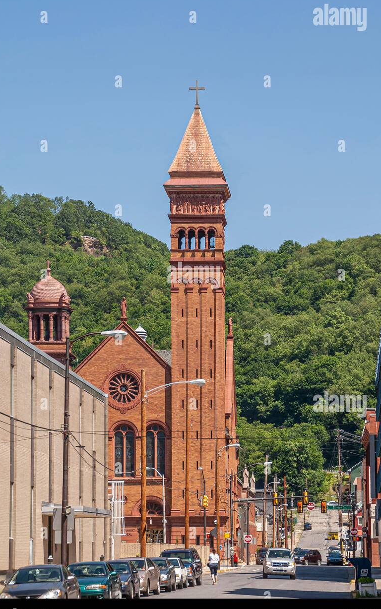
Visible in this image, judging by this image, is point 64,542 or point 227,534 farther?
point 227,534

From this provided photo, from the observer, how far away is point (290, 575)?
1957 inches

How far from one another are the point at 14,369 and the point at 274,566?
51.6 feet

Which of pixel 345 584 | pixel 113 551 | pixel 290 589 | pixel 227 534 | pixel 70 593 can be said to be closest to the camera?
pixel 70 593

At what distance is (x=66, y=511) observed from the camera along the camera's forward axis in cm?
3439

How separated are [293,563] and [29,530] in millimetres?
12731

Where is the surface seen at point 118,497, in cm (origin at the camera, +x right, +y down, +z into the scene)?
(-541, 1445, 7991)

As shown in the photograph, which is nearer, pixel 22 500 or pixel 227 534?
pixel 22 500

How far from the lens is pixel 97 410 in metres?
62.6

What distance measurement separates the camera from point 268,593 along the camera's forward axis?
3476 centimetres

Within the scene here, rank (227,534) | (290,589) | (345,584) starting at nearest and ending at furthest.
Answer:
(290,589), (345,584), (227,534)

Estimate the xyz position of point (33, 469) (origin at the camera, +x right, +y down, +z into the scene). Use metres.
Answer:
(-6.90, 7.25, 46.84)

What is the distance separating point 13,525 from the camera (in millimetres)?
43384

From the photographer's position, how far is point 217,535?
70144mm

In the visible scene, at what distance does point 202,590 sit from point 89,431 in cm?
2150

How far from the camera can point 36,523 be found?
46980 millimetres

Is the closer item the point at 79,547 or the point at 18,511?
the point at 18,511

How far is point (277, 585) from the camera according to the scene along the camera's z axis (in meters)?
41.6

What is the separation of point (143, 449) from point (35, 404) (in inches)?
784

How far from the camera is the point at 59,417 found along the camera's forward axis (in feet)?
171

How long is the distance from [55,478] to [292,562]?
1190 centimetres

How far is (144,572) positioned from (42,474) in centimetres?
1317
